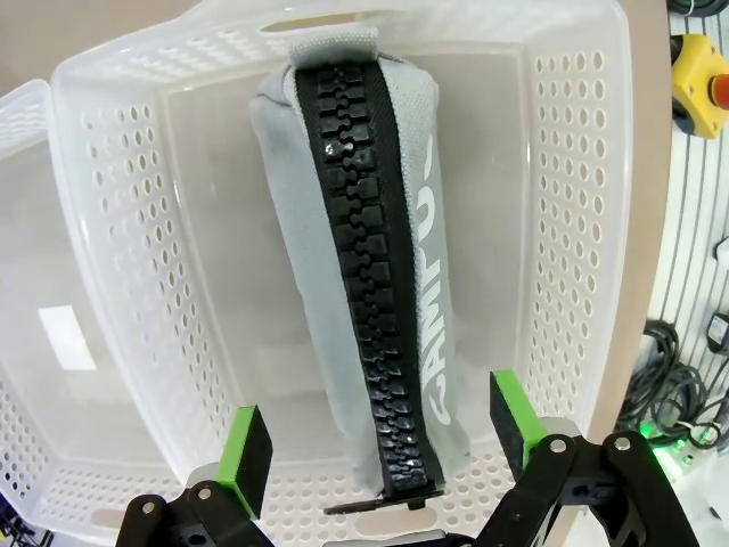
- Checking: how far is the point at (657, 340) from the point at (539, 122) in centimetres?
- 39.7 cm
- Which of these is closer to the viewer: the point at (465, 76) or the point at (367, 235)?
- The point at (367, 235)
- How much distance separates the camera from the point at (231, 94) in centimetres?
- 18.1 cm
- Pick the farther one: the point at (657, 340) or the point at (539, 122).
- The point at (657, 340)
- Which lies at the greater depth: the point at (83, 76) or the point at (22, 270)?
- The point at (22, 270)
